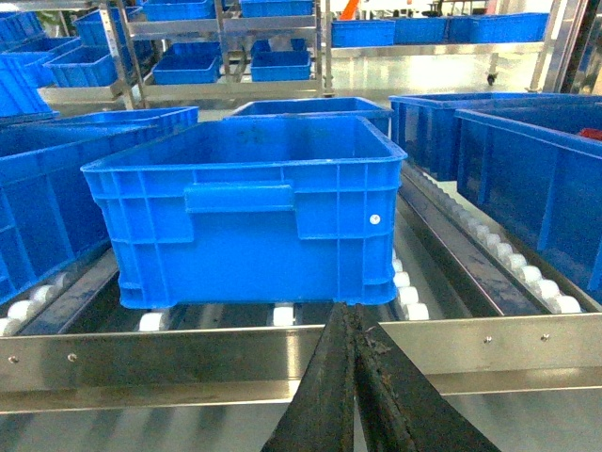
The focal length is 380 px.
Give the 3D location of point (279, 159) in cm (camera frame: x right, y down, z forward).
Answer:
(-5.6, -15.3, 77.4)

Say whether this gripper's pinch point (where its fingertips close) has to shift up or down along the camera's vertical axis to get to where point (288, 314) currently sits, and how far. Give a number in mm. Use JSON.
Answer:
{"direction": "down", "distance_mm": 66}

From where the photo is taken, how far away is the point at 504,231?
2.153 feet

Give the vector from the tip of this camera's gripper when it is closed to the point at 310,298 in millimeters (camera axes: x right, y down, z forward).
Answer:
(-5, 49, 315)

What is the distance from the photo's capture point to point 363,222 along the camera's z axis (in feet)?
1.229

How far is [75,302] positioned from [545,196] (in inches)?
23.21

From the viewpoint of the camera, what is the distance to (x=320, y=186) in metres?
0.358

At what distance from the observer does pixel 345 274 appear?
401 mm

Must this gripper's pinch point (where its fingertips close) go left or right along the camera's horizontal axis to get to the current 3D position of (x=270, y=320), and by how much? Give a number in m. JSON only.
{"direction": "left", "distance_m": 0.050}

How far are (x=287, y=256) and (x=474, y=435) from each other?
0.334m

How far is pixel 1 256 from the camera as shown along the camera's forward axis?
1.434ft

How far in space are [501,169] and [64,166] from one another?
65.9 centimetres

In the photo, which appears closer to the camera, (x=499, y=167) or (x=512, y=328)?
(x=512, y=328)

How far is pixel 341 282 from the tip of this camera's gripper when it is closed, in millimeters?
306

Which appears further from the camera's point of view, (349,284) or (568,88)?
(568,88)

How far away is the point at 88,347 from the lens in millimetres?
363

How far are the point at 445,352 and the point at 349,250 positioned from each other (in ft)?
0.462

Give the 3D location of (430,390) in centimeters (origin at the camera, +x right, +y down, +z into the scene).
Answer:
(2.3, 3.0, 7.1)

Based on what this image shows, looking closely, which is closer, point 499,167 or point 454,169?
point 499,167

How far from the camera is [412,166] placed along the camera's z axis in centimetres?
100.6

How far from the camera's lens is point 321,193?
362 mm

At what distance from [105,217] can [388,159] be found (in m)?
0.287

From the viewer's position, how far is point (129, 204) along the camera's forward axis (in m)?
0.373

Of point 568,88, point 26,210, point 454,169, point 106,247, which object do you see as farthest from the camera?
point 568,88

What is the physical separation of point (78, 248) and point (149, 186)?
0.267 meters

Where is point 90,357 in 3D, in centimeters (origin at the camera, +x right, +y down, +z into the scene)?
(-21.4, 12.2, 37.0)

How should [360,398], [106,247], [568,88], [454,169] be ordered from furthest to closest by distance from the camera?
[568,88]
[454,169]
[106,247]
[360,398]
